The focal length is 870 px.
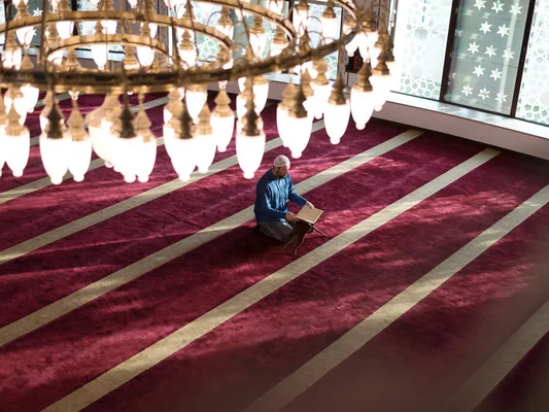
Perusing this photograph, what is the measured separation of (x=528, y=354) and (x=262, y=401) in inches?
71.0

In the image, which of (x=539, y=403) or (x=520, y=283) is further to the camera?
(x=520, y=283)

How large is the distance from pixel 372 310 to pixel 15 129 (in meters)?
3.64

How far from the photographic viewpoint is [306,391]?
518cm

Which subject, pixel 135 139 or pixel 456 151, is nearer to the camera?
pixel 135 139

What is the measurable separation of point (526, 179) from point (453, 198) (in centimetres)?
97

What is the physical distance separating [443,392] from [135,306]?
2.13 m

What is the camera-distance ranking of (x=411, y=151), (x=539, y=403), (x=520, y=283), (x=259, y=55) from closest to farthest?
(x=259, y=55) < (x=539, y=403) < (x=520, y=283) < (x=411, y=151)

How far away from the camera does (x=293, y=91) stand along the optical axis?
311cm

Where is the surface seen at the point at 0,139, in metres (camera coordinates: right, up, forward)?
(-0.89, 0.22, 2.84)

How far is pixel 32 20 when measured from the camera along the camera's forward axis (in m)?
3.44

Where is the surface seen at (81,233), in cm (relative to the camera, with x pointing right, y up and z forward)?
(-152, -21, 689)

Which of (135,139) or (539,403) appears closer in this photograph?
(135,139)

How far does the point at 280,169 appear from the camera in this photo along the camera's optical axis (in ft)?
21.8

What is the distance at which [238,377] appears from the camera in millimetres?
5293

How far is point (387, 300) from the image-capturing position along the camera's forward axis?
6.14 meters

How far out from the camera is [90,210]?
729cm

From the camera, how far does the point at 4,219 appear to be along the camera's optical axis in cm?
707

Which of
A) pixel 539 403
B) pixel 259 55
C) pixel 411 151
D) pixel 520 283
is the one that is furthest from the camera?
pixel 411 151

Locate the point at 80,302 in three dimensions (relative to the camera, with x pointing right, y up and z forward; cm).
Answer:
(-132, -66, 596)

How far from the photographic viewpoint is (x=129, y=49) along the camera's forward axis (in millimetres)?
3751

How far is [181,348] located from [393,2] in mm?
5262

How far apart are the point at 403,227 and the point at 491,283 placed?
3.40 ft
